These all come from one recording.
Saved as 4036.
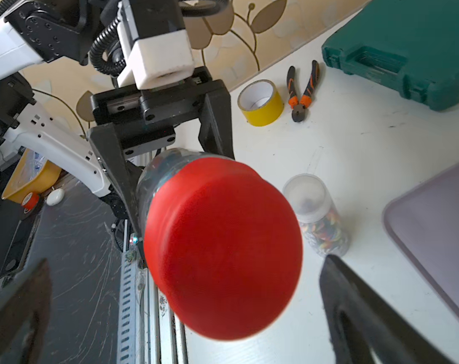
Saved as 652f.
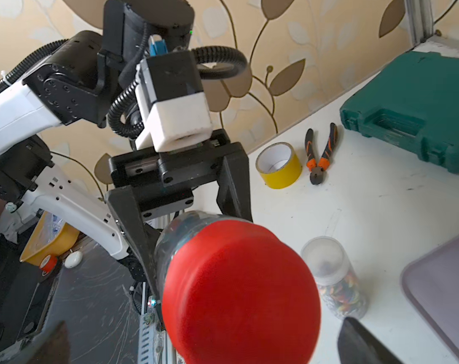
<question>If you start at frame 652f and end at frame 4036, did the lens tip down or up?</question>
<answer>down</answer>
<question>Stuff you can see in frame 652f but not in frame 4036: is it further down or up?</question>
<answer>up</answer>
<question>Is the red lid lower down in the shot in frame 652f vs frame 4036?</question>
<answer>yes</answer>
